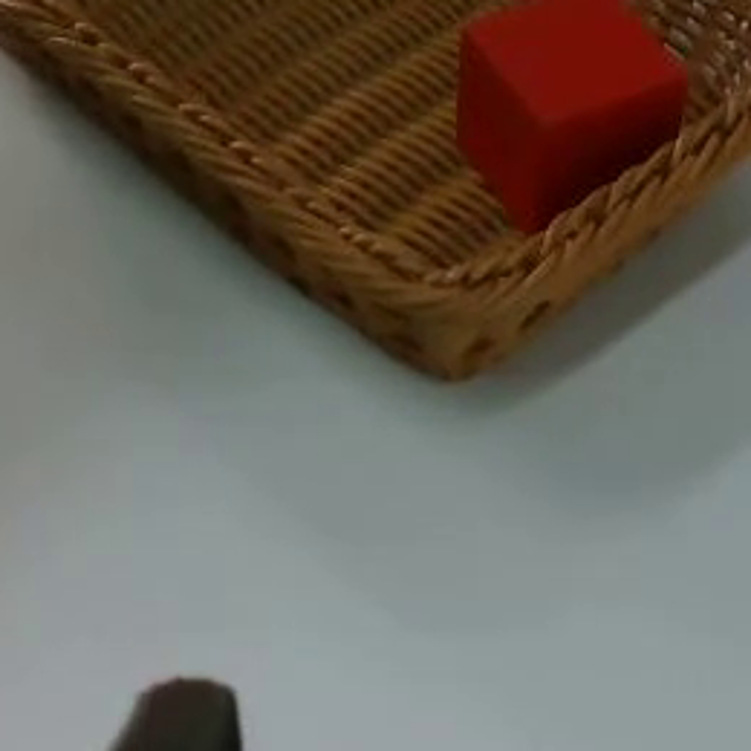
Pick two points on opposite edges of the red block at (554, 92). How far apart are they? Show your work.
Actual span ≈ 6.7 cm
Opposite edges: (464, 152), (649, 29)
Span in pixels = sqrt((649 - 464)^2 + (152 - 29)^2) = 222 px
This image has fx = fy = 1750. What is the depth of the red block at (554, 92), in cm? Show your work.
Depth = focal length * actual span / span in pixels = 1750 * 6.7 / 222 = 52.8 cm
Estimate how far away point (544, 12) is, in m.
0.508
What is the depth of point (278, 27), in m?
0.598
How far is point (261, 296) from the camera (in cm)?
52.9
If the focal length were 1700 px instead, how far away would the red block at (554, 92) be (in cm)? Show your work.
Depth = focal length * actual span / span in pixels = 1700 * 6.7 / 222 = 51.3 cm
